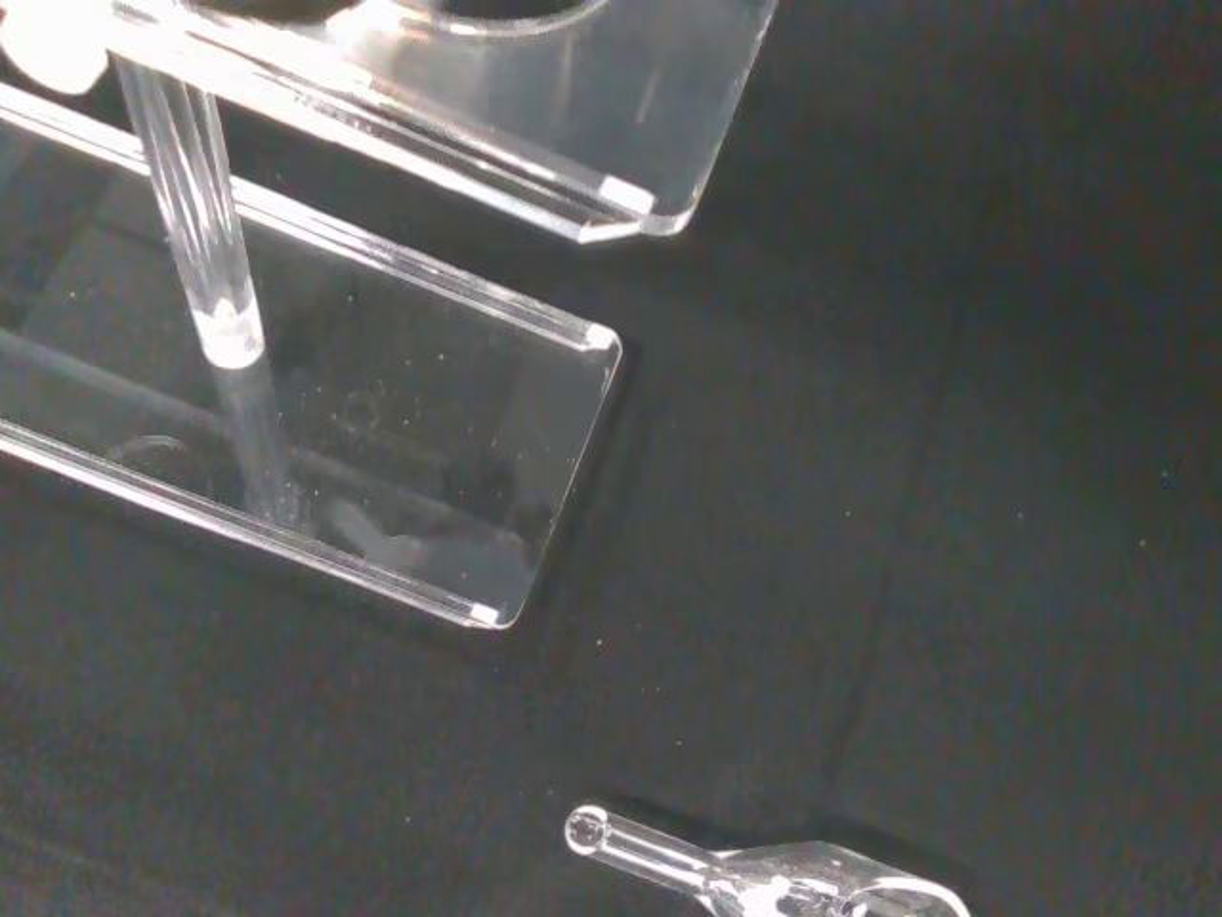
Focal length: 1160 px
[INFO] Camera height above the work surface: 0.309 metres
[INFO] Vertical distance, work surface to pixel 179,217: 0.077 metres
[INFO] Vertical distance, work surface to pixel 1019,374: 0.000 metres
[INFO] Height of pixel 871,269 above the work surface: 0.000 metres
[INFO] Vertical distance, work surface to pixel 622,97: 0.186 metres
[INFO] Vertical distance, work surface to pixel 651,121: 0.186 metres
